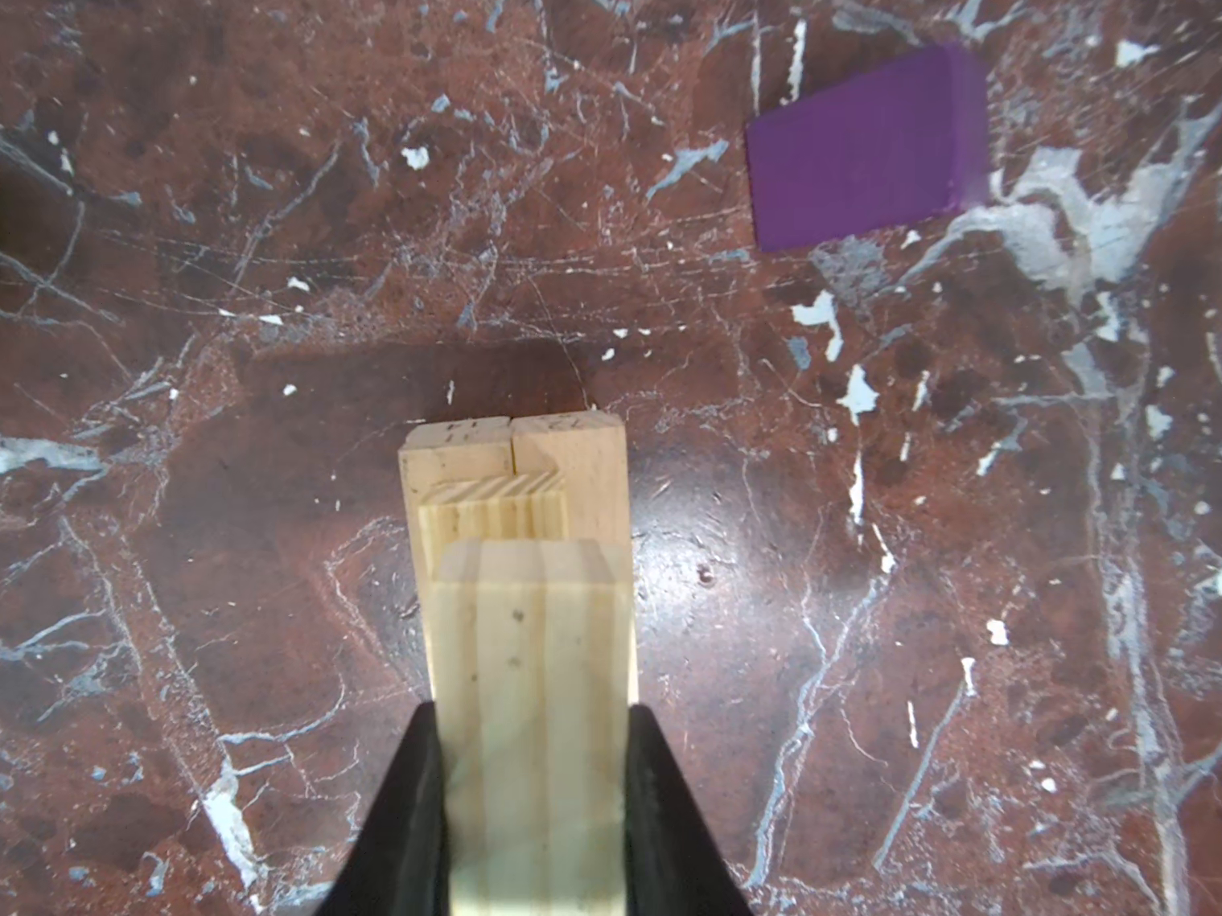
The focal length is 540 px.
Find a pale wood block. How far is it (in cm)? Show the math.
Position in the image: (531, 605)
Opposite edges: (438, 727), (626, 727)
Size in the image = 626 - 438 = 188 px
Real size ≈ 2.8 cm
Distance = focal length · real size / size in the image = 540 · 2.8 / 188 = 8.0 cm
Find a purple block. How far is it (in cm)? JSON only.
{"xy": [874, 154], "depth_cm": 11.4}
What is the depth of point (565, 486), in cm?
11.9
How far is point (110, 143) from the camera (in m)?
0.132
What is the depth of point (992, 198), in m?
0.135
